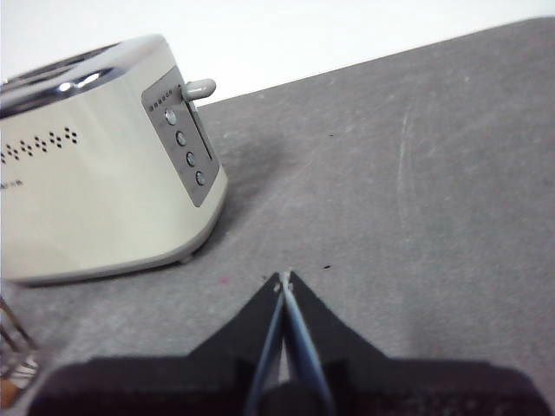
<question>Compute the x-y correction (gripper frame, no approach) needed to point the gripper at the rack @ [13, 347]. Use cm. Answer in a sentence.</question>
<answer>Aligning the claw with the rack @ [13, 347] in the end effector's frame takes 23.6cm left and 16.5cm down.</answer>
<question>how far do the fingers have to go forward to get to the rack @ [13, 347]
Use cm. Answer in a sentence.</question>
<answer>The remaining forward travel before the fingers are even with the rack is 16.8cm.</answer>
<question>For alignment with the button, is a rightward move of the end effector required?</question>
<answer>no</answer>
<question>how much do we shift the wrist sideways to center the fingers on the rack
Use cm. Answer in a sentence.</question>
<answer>The arm's lateral step to align the jaws with the rack is 23.6cm left.</answer>
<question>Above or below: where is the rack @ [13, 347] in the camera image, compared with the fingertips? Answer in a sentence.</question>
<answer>In the camera image, the rack @ [13, 347] is below the fingertips.</answer>
